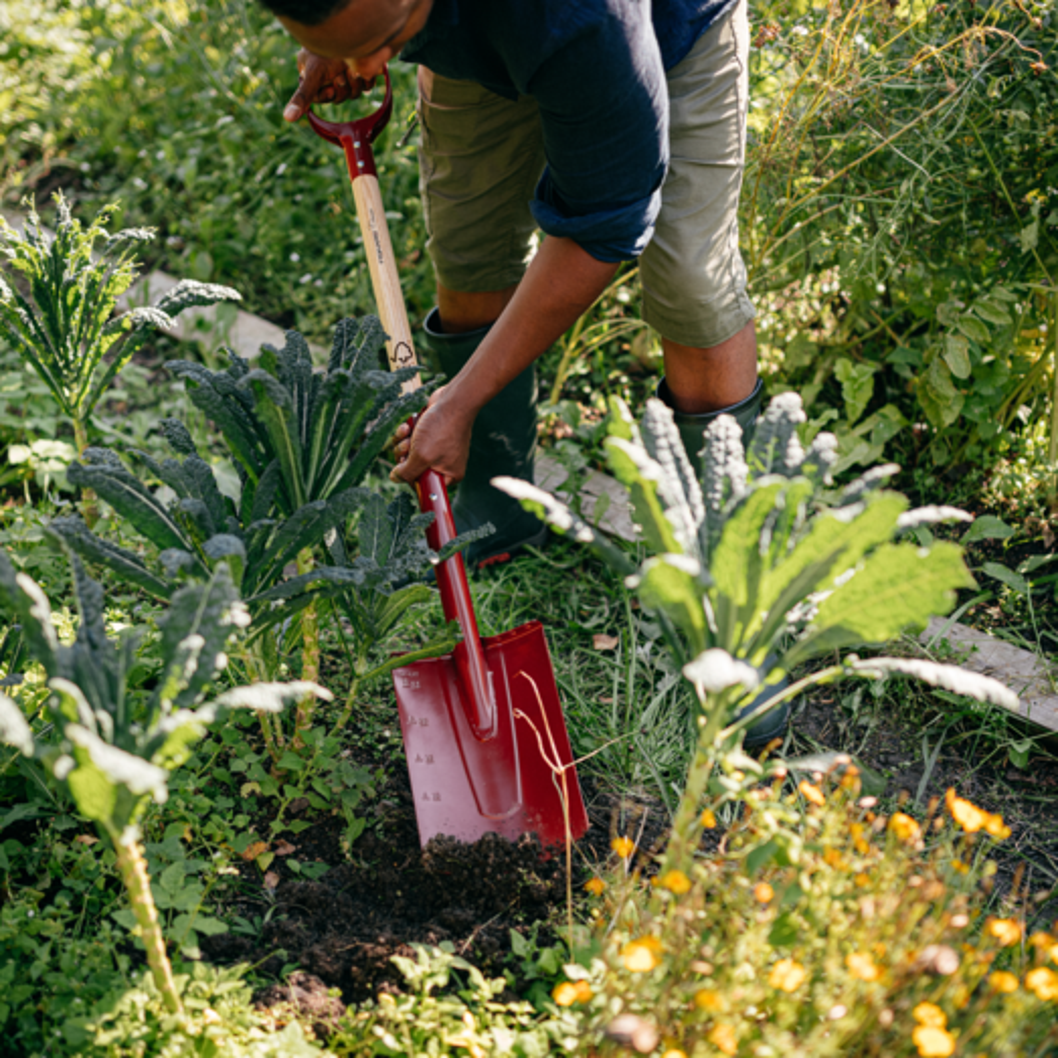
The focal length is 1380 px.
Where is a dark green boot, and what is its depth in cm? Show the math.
Pixel: (694, 456)
Opposite edges: (662, 379), (767, 743)
Span in the image = √((767 - 662)² + (743 - 379)²) = 379 px
Physical span ≈ 47.9 cm
Depth = focal length × physical span / span in the image = 1380 × 47.9 / 379 = 174.4 cm
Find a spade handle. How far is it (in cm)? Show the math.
Pixel: (401, 357)
Opposite edges: (353, 126), (486, 733)
Span in the image = √((486 - 353)² + (733 - 126)²) = 621 px
Physical span ≈ 78.7 cm
Depth = focal length × physical span / span in the image = 1380 × 78.7 / 621 = 174.9 cm
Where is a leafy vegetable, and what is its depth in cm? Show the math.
Pixel: (763, 567)
Opposite edges: (504, 478), (1014, 700)
Span in the image = √((1014 - 504)² + (700 - 478)²) = 556 px
Physical span ≈ 50.7 cm
Depth = focal length × physical span / span in the image = 1380 × 50.7 / 556 = 125.8 cm
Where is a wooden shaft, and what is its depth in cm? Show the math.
Pixel: (385, 276)
Opposite edges: (363, 177), (409, 391)
Span in the image = √((409 - 363)² + (391 - 177)²) = 219 px
Physical span ≈ 27.9 cm
Depth = focal length × physical span / span in the image = 1380 × 27.9 / 219 = 175.8 cm
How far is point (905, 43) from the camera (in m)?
1.94
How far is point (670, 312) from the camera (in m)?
1.67
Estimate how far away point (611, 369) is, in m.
2.35
